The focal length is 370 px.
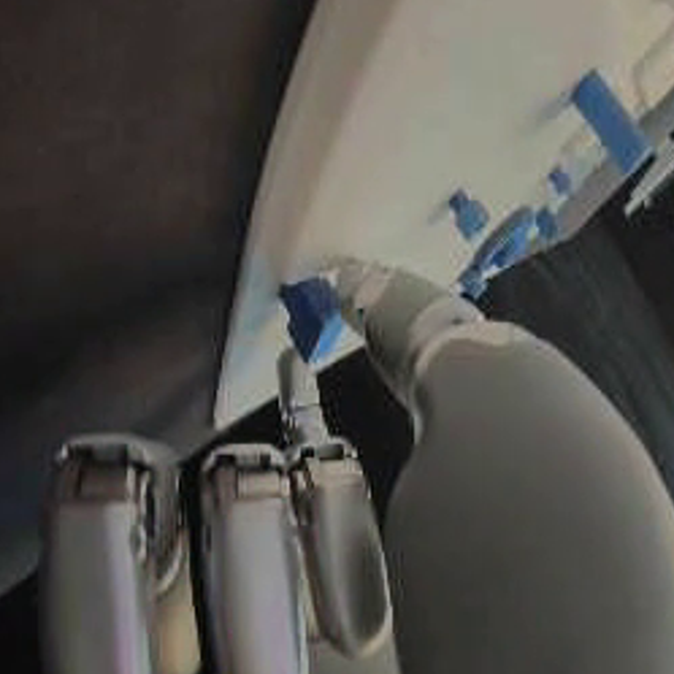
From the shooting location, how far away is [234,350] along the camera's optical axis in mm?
150

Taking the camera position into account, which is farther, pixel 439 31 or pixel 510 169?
pixel 510 169

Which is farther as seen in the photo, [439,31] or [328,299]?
[328,299]

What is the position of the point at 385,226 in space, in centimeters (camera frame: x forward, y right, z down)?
(12.7, 1.7, -3.2)

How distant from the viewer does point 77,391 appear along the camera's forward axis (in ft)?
0.355

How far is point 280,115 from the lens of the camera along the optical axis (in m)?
0.087

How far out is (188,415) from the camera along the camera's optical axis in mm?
175

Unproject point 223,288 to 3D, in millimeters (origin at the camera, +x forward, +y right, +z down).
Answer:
(126, -40, -14)

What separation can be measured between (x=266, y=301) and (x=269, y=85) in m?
0.070

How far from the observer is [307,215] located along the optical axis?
95mm

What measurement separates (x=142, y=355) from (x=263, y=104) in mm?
79

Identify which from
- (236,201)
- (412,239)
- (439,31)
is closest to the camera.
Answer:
(439,31)

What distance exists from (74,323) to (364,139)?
0.087m

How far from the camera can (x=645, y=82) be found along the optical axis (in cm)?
17.0

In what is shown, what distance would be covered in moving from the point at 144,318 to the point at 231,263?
31mm

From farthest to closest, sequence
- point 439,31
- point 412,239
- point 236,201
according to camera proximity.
1. point 412,239
2. point 236,201
3. point 439,31

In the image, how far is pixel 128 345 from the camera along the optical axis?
4.42 inches

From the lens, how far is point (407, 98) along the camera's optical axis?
3.22 inches

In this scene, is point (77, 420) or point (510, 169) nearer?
point (77, 420)

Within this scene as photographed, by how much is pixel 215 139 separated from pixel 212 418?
140 millimetres

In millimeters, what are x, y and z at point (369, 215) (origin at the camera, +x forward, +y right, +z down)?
(115, 10, -31)

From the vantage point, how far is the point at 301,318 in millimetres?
127

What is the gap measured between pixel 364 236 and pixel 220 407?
0.348ft
